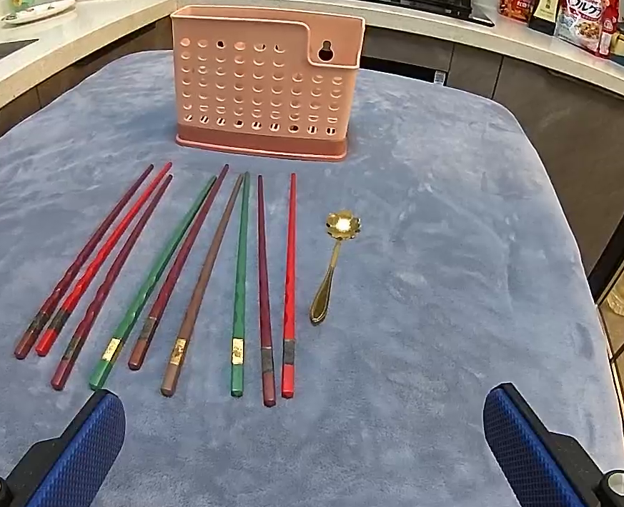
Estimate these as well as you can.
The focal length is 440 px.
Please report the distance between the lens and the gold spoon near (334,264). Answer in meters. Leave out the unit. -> 0.334
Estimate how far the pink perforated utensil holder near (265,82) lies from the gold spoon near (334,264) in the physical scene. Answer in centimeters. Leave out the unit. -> 18.7
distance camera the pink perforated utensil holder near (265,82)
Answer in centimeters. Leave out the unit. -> 39.2
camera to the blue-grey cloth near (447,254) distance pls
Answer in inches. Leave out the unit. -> 14.0
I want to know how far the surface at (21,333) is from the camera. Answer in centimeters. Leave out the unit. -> 25.7
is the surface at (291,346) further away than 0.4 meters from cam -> no
